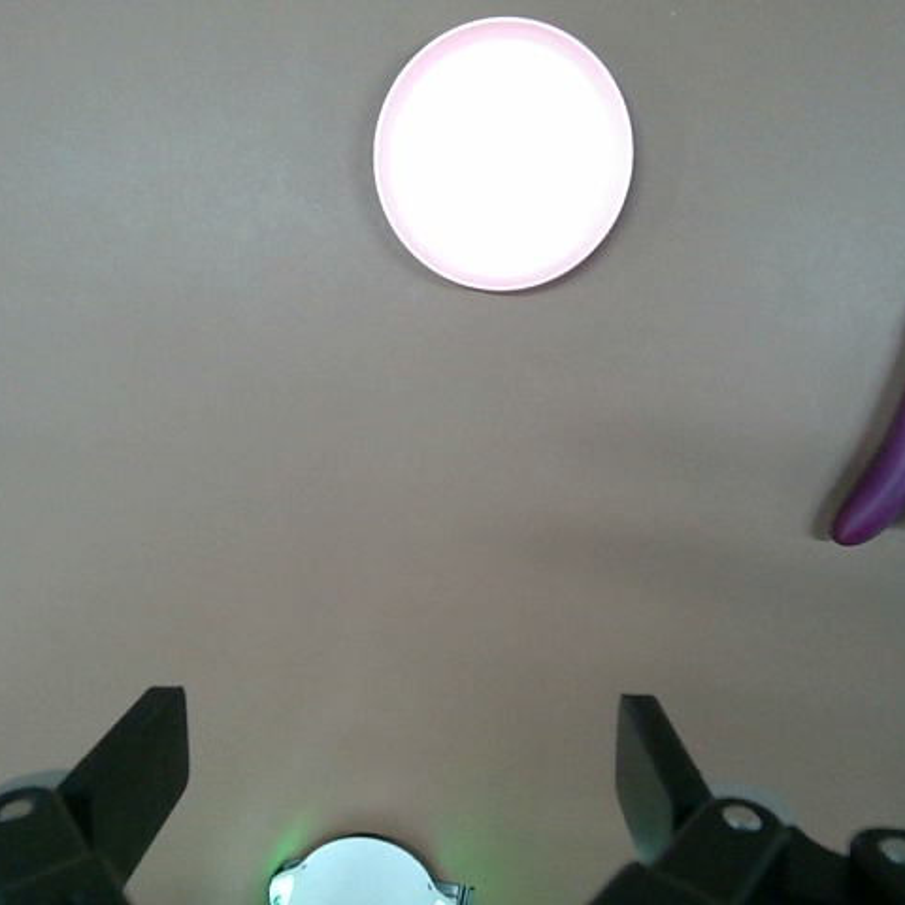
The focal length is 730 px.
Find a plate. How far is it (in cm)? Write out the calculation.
Position in the image: (504, 127)
Edge pixels: (408, 248), (597, 59)
Span in pixels = sqrt((597 - 408)^2 + (248 - 59)^2) = 267 px
Actual span ≈ 19.8 cm
Distance from the camera = focal length * actual span / span in pixels = 730 * 19.8 / 267 = 54.1 cm
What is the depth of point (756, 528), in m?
0.637
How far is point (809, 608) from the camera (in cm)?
65.1
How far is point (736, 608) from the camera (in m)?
0.653
